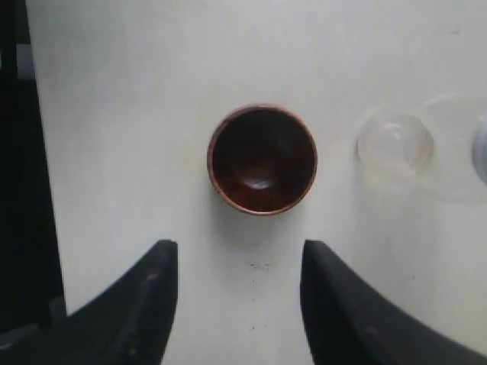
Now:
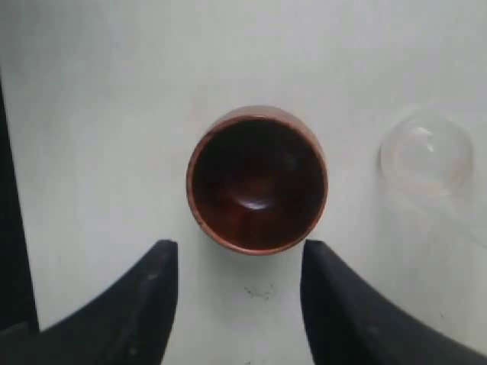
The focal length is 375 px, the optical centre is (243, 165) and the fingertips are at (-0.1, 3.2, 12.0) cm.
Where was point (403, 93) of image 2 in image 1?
[373, 94]
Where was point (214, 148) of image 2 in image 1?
[229, 134]
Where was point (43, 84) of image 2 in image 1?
[77, 94]
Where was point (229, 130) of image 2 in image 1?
[241, 118]
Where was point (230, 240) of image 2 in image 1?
[241, 205]
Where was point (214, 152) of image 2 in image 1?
[229, 137]
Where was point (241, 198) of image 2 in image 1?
[248, 180]
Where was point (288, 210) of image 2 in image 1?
[284, 186]
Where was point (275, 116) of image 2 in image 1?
[276, 106]
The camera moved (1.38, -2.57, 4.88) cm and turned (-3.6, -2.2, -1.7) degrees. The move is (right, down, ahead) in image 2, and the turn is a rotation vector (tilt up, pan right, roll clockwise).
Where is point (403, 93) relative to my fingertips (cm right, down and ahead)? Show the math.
Same point in image 1: (373, 94)
Lens distortion: small
With the camera's turn undone = (373, 94) rotated by (3.6, 2.2, 1.7) degrees = (394, 72)
Disparity in y = 72 − 93 = -21 px
Pixels from centre = 72 − 165 = -93 px
Depth = (focal length × move down − pixels from centre × move ahead) ÷ disparity = (375 × (-2.57) − (-93) × 4.88) ÷ (-21) = (-963.75 − (-453.84)) ÷ (-21) = -509.91 ÷ (-21) = 24.3 cm
Right of the camera = (x − centre x) × depth ÷ focal length = (403 − 243) × 24.3 ÷ 375 = 10.4 cm
Down from the camera = (y − centre y) × depth ÷ focal length = (93 − 165) × 24.3 ÷ 375 = -4.7 cm
From the fingertips = (right, down, depth) − fingertips = (10.4, -4.7, 24.3) − (-0.1, 3.2, 12.0) = (10.5, -7.9, 12.3) cm
Between the fingers? no
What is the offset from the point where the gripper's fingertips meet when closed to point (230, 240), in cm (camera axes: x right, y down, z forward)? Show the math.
Same point in image 1: (241, 205)
Lens distortion: small
With the camera's turn undone = (241, 205) rotated by (3.6, 2.2, 1.7) degrees = (255, 181)
Disparity in y = 181 − 240 = -59 px
Pixels from centre = 181 − 165 = 16 px
Depth = (focal length × move down − pixels from centre × move ahead) ÷ disparity = (375 × (-2.57) − 16 × 4.88) ÷ (-59) = (-963.75 − 78.08) ÷ (-59) = -1041.83 ÷ (-59) = 17.7 cm
Right of the camera = (x − centre x) × depth ÷ focal length = (230 − 243) × 17.7 ÷ 375 = -0.6 cm
Down from the camera = (y − centre y) × depth ÷ focal length = (240 − 165) × 17.7 ÷ 375 = 3.5 cm
From the fingertips = (right, down, depth) − fingertips = (-0.6, 3.5, 17.7) − (-0.1, 3.2, 12.0) = (-0.5, 0.3, 5.7) cm
Between the fingers? no
